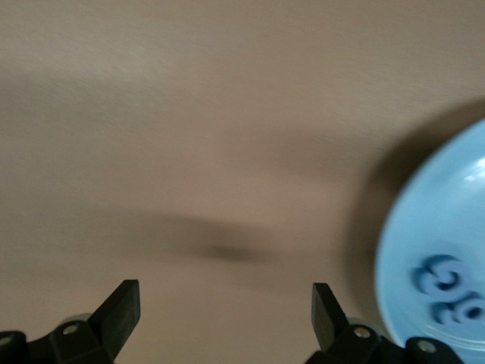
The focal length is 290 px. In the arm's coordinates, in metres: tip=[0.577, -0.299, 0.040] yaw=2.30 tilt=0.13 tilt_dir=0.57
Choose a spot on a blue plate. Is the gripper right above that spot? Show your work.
Blue plate: at (430, 261)
Going straight down, the gripper lands at: (231, 258)
Gap right in the image ~ 0.137 m
Gap up in the image ~ -0.001 m
Image right, in the arm's axes = (cos(yaw), sin(yaw)) = (cos(2.30), sin(2.30)) = (-0.666, 0.746)
Image up, in the arm's axes = (-sin(yaw), cos(yaw)) = (-0.746, -0.666)
Move = gap right * image right + gap up * image up = 0.137 * (-0.666, 0.746) + (-0.001) * (-0.746, -0.666) = (-0.090, 0.103) m
New position = tip + move = (0.577, -0.299) + (-0.090, 0.103) = (0.487, -0.196) m
Distance to move = sqrt((-0.090)**2 + 0.103**2) = 0.137 m
Lined up (within 0.02 m)? 0.137 >= 0.02, so no
